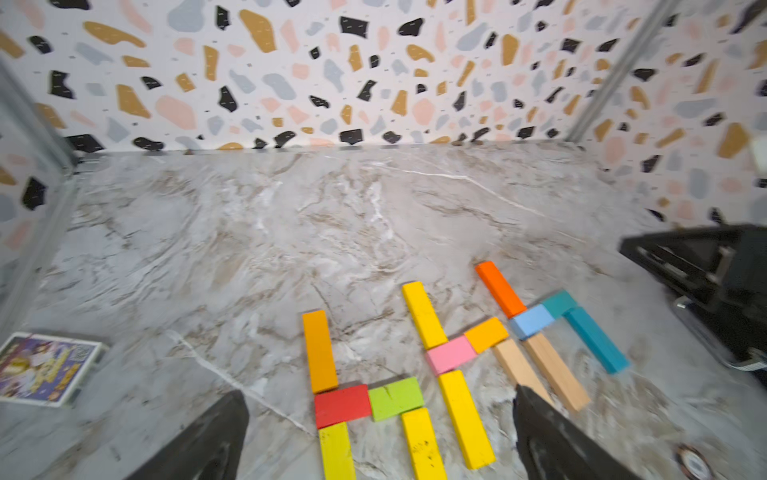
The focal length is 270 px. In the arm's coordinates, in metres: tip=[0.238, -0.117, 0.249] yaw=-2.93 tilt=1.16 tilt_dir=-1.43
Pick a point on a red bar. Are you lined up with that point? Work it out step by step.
Red bar: pixel (339, 405)
Where the gripper would land if lowered vertically: (341, 456)
Gap right in the picture: about -0.006 m
Gap up in the picture: about 0.042 m
Picture right, in the arm's axes = (cos(yaw), sin(yaw)) = (cos(-2.93), sin(-2.93)) = (-0.978, -0.210)
Picture up, in the arm's axes = (-sin(yaw), cos(yaw)) = (0.210, -0.978)
Move = gap right * picture right + gap up * picture up = -0.006 * (-0.978, -0.210) + 0.042 * (0.210, -0.978) = (0.015, -0.040) m
Goal = tip + move = (0.238, -0.117) + (0.015, -0.040) = (0.253, -0.157) m
Distance to move = sqrt(0.015^2 + (-0.040)^2) = 0.043 m
Lined up (within 0.02 m)? 0.043 >= 0.02, so no
